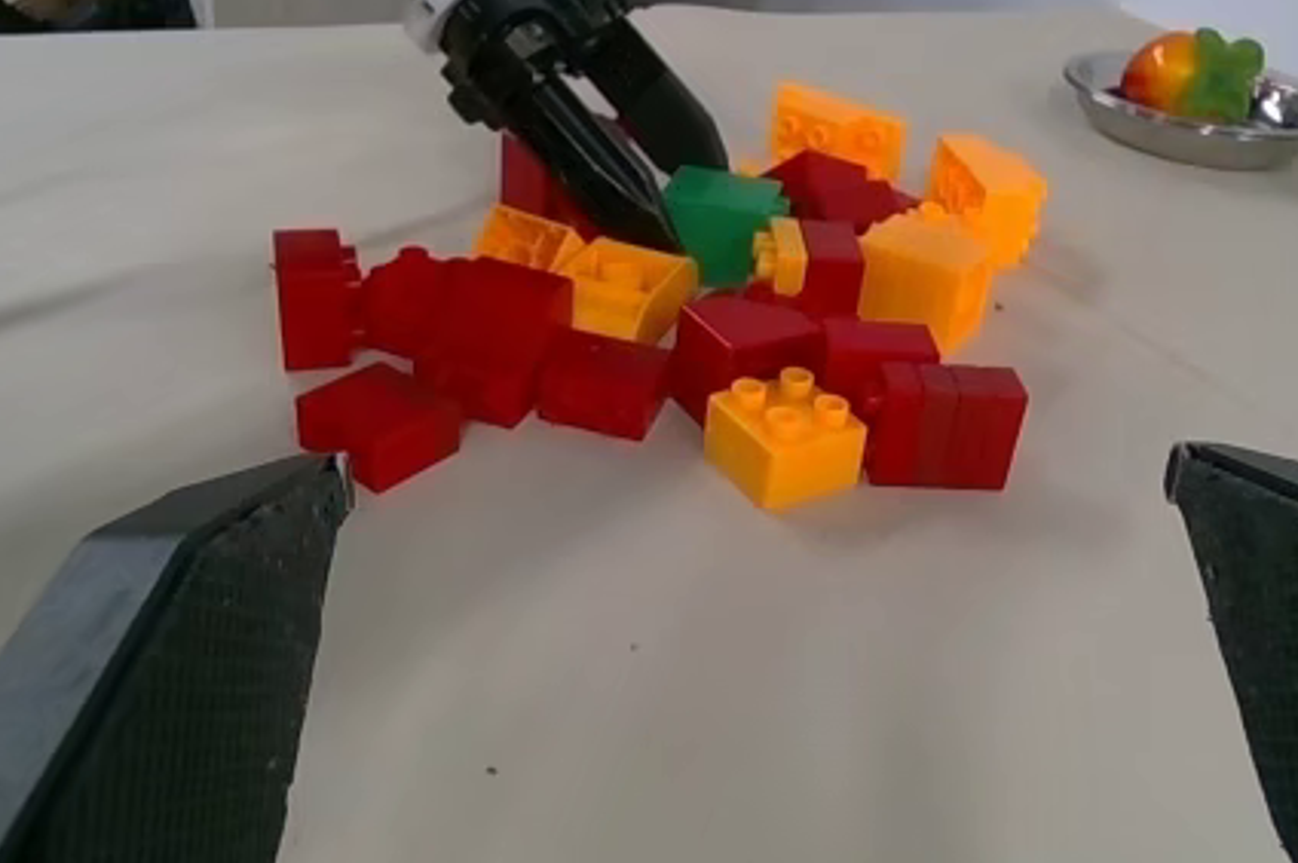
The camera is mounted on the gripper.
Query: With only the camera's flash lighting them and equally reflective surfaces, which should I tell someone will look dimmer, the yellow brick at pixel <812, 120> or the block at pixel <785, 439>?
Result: the yellow brick
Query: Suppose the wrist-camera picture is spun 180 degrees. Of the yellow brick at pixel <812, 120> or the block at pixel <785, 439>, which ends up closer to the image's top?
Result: the block
